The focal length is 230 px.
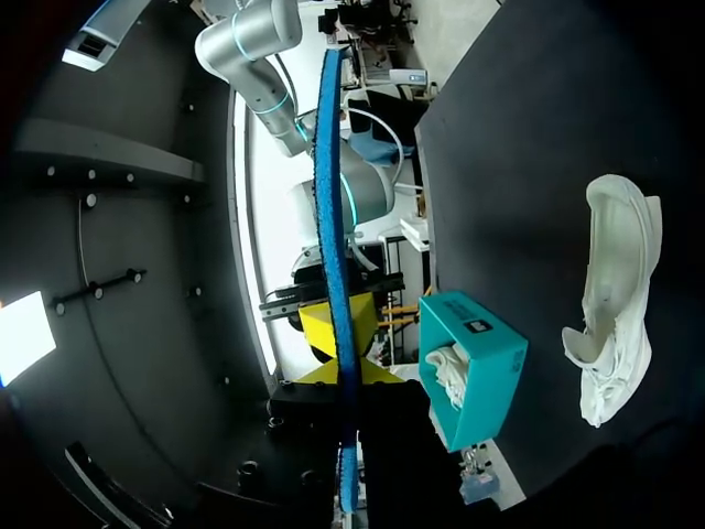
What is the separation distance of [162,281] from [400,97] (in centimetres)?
324.9

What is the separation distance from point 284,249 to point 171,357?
211.0cm

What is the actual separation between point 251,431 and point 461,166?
408.5 centimetres

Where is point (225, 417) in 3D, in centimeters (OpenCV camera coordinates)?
(-188.6, 220.9, 261.2)

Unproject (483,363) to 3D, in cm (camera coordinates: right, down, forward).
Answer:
(23.6, 16.6, 34.4)

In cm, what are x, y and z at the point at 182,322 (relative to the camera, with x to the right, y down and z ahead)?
(-211.1, 65.4, 231.2)

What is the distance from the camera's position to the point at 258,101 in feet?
1.32

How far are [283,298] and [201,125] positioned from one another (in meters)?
3.80

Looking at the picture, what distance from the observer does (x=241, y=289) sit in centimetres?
285.8

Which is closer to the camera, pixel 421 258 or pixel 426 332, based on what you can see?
pixel 426 332

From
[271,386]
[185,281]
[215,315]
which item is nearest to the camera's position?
[185,281]

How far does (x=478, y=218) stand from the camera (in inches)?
20.43

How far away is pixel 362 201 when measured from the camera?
0.36 metres

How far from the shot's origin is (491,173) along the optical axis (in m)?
0.42

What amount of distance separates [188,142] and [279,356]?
3.65 metres

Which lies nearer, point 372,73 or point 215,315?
point 372,73

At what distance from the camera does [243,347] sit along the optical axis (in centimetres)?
312.4

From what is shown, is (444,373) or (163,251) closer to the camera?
(444,373)

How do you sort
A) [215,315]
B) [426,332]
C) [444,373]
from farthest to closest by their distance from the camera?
1. [215,315]
2. [426,332]
3. [444,373]

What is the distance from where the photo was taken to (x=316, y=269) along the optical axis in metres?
0.23

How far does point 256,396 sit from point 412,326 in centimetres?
281.0

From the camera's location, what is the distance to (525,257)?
352mm

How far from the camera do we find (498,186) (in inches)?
15.95
